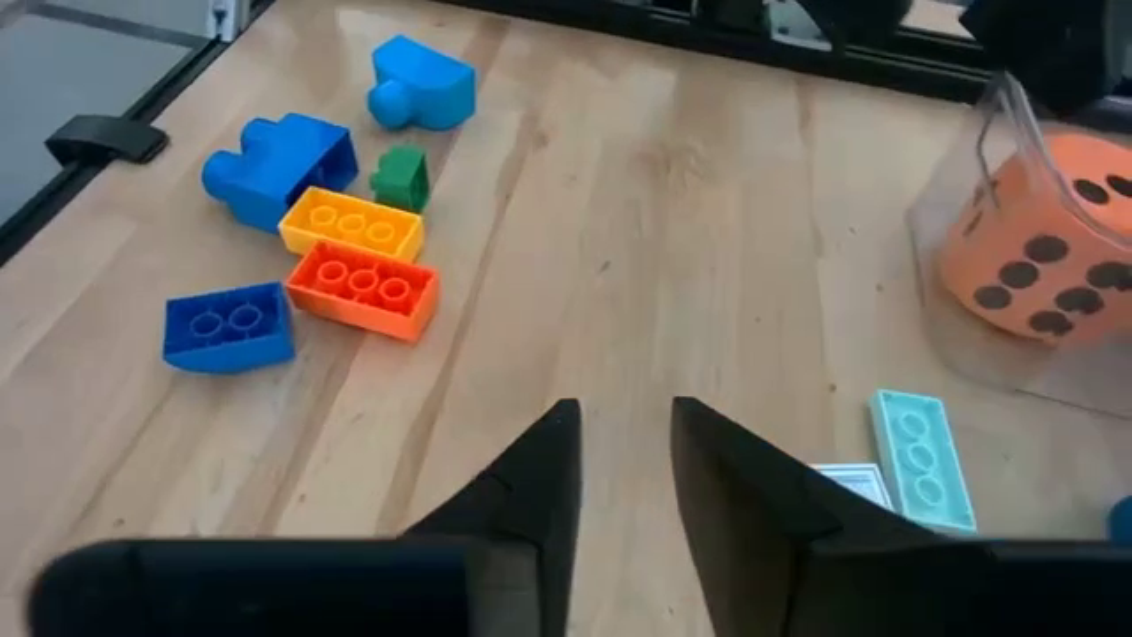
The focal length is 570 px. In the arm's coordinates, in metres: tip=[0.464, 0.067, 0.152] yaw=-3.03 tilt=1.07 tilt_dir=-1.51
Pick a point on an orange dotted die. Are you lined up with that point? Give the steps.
Orange dotted die: pixel (1035, 255)
Going straight down, the gripper lands at: (563, 611)
Offset right in the image ≈ 0.227 m
Offset up in the image ≈ 0.150 m
Image right, in the arm's axes = (cos(yaw), sin(yaw)) = (cos(-3.03), sin(-3.03)) = (-0.994, -0.111)
Image up, in the arm's axes = (-sin(yaw), cos(yaw)) = (0.111, -0.994)
Move = offset right * image right + offset up * image up = 0.227 * (-0.994, -0.111) + 0.150 * (0.111, -0.994) = (-0.209, -0.174) m
Goal = tip + move = (0.464, 0.067) + (-0.209, -0.174) = (0.255, -0.107) m
Length of the move = sqrt((-0.209)^2 + (-0.174)^2) = 0.272 m
Lined up (within 0.02 m)? 0.272 >= 0.02, so no
